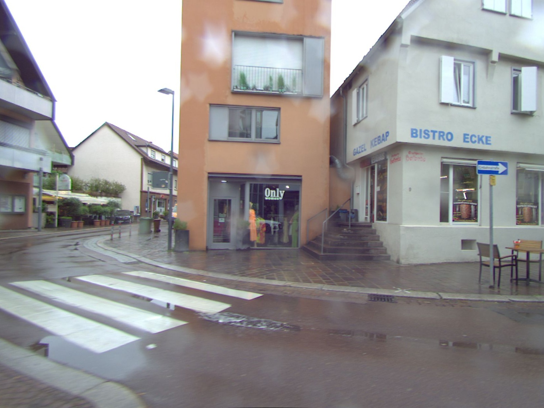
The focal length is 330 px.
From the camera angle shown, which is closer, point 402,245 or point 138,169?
point 402,245

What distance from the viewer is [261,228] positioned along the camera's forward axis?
13.6 meters

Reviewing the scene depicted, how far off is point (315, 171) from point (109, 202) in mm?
26119

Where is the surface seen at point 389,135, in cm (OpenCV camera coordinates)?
(347, -194, 995)

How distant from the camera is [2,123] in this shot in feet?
68.0

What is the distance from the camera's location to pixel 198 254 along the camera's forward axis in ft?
42.6

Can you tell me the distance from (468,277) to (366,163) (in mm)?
5181

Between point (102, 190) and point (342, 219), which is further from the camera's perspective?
point (102, 190)

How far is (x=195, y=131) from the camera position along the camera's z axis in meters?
13.1

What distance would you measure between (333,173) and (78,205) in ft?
74.5

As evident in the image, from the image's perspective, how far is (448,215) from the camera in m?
10.5

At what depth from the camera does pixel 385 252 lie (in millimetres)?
10389

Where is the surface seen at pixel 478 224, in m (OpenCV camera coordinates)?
(6.55, 0.63, 10.62)

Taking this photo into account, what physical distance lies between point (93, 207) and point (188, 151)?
69.8 ft

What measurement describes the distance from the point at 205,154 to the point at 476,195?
9.57 metres

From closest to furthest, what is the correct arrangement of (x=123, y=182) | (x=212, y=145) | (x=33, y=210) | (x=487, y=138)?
(x=487, y=138), (x=212, y=145), (x=33, y=210), (x=123, y=182)

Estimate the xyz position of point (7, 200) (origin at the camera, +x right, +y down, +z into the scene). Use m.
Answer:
(-16.69, -0.19, 21.06)

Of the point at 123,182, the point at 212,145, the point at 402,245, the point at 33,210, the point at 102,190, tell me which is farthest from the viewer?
the point at 123,182

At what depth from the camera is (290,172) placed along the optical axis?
13.3 metres

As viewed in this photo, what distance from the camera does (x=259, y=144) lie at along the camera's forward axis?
43.7 ft

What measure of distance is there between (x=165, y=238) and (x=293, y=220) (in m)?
5.11

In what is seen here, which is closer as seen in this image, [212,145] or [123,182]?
[212,145]

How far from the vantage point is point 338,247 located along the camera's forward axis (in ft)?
34.7
